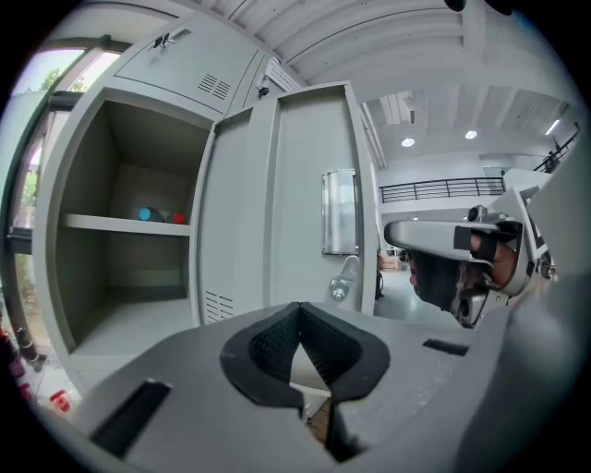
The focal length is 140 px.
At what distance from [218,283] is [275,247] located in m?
0.116

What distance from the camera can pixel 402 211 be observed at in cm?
475.3

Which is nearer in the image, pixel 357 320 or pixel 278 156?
pixel 357 320

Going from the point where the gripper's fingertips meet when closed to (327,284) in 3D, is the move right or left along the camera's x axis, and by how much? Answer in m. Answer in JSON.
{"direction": "right", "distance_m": 0.023}

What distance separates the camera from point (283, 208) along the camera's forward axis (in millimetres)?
161

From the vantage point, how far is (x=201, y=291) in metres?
0.199

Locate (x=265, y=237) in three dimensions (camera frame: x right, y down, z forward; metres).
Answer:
(-0.036, 0.003, 0.156)

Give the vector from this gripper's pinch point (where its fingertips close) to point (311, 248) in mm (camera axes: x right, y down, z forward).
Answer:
(8, -39, 35)

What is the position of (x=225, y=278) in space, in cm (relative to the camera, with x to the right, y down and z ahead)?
(-10.3, 6.3, 18.4)

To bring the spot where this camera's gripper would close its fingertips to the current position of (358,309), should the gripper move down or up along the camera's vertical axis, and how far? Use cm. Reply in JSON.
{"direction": "down", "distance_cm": 2.6}

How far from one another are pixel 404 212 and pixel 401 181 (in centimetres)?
130.2

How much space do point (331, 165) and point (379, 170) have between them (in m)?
6.838

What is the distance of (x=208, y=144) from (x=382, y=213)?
20.534 feet

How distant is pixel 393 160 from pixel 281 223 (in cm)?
712.4

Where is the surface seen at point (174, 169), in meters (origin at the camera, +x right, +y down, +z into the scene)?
(-0.453, -0.242, 0.387)

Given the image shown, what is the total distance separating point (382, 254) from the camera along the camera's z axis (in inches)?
164.00

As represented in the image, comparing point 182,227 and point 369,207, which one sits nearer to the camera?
point 369,207

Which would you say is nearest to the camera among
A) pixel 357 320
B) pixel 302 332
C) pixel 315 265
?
pixel 357 320

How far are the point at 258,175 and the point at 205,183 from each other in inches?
5.04

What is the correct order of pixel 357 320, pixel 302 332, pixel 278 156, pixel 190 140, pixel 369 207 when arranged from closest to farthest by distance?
pixel 357 320, pixel 302 332, pixel 369 207, pixel 278 156, pixel 190 140

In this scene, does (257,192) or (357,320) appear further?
(257,192)

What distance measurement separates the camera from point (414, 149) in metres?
4.185

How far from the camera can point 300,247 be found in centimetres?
15.0

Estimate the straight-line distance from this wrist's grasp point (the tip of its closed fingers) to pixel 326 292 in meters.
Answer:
0.035

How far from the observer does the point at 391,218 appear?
5.110 meters

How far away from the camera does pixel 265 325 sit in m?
0.067

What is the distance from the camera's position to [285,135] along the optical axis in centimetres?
17.0
